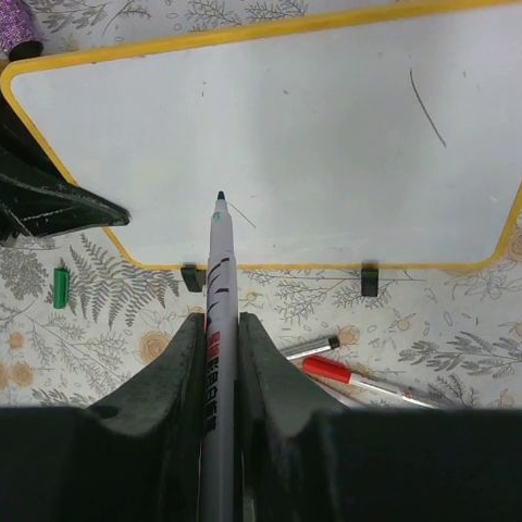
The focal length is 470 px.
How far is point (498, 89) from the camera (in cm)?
23.3
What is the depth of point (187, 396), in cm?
8.9
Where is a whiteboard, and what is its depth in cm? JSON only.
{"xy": [357, 127], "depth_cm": 26.3}
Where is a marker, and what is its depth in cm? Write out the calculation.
Pixel: (318, 367)
Edge pixels: (302, 361), (412, 394)
Span in pixels = sqrt((412 - 302)^2 + (394 - 361)^2) = 115 px
Real span ≈ 9.5 cm
Depth = focal length * real span / span in pixels = 470 * 9.5 / 115 = 38.8 cm
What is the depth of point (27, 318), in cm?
51.3
